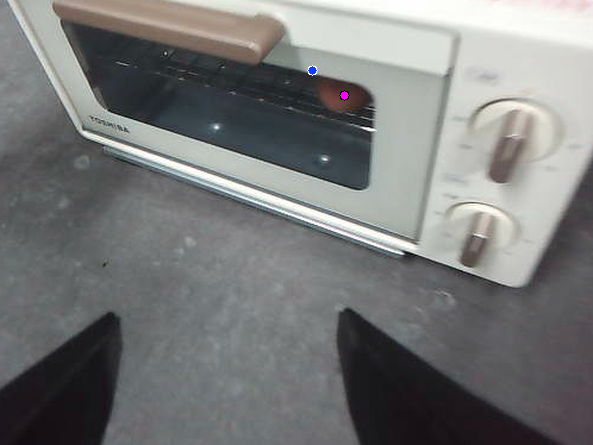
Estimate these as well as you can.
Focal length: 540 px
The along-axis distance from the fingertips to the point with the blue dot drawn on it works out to 7.1 inches.
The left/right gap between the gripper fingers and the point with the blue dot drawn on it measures 1.7 inches to the right.
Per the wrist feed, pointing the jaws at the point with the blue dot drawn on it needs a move up.
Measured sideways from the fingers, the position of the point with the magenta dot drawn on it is 2.8 inches to the right.
